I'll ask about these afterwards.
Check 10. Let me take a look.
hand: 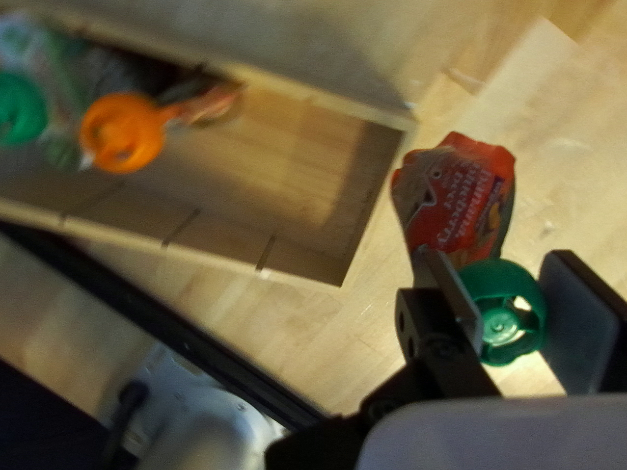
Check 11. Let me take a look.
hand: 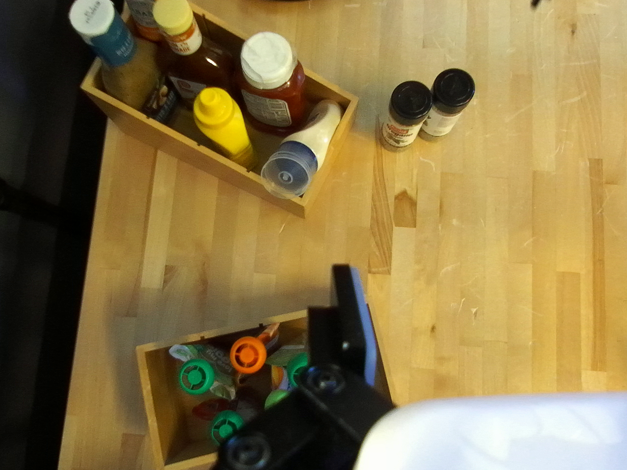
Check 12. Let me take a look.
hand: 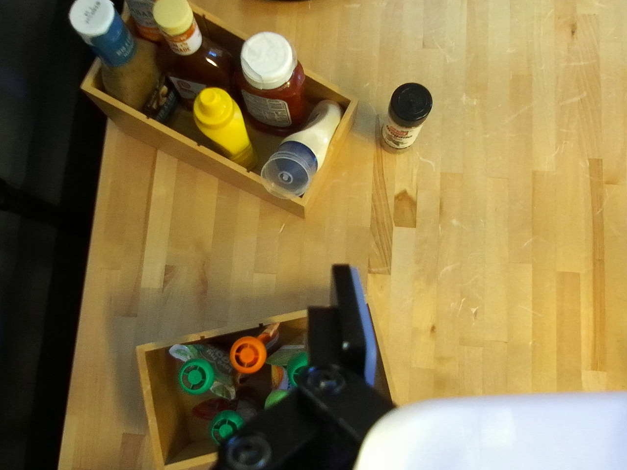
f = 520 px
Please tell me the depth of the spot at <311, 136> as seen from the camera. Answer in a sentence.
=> In this image, the depth of the spot at <311, 136> is roughly 0.567 meters.
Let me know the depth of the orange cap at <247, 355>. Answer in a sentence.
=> The camera sees the orange cap at <247, 355> at a depth of 0.452 meters.
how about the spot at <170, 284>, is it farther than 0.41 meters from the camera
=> Yes.
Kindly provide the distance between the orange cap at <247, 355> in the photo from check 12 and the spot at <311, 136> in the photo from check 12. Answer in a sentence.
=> Measured in 3D, the distance from the orange cap at <247, 355> in the photo from check 12 to the spot at <311, 136> in the photo from check 12 is 0.249 meters.
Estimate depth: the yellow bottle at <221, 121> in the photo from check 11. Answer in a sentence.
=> The estimated depth of the yellow bottle at <221, 121> in the photo from check 11 from the camera is 0.524 meters.
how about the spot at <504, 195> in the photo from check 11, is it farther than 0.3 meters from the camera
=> Yes.
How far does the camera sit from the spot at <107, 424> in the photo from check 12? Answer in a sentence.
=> The spot at <107, 424> in the photo from check 12 has a depth from the camera of 0.605 meters.
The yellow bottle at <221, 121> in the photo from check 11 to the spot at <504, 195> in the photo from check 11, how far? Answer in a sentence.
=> The estimated distance from the spot at <504, 195> in the photo from check 11 to the yellow bottle at <221, 121> in the photo from check 11 is 0.360 meters.
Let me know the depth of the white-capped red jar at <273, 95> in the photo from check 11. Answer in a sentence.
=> The white-capped red jar at <273, 95> in the photo from check 11 is at a depth of 0.545 meters.
